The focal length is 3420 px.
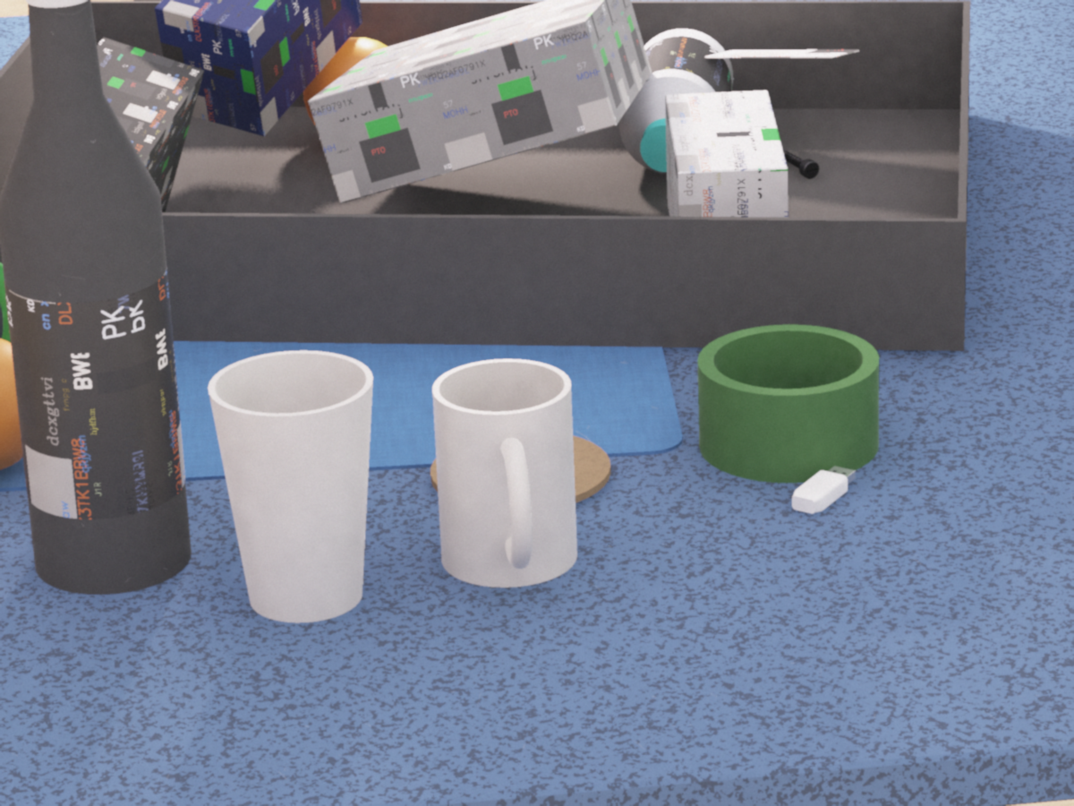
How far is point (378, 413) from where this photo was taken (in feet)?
5.95

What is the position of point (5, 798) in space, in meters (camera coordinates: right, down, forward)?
(-0.226, 0.168, 1.458)

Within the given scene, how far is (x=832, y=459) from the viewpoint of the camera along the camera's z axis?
171.7 cm

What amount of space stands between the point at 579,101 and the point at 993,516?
374 mm

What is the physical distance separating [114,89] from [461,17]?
321 millimetres

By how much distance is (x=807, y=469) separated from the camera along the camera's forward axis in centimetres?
171.5

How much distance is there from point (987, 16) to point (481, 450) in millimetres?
935

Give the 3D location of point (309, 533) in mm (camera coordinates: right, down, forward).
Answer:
(-105, 60, 1574)

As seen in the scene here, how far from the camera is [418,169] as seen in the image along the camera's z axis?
6.295 ft

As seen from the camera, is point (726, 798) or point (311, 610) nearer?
point (726, 798)

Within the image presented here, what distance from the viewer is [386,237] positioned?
6.148ft

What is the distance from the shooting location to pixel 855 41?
2208 mm

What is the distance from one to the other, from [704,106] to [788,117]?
0.21 metres

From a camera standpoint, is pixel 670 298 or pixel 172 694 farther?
pixel 670 298

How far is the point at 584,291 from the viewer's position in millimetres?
1872

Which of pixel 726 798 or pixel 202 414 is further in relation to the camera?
pixel 202 414

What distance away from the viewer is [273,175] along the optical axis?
2.15 meters
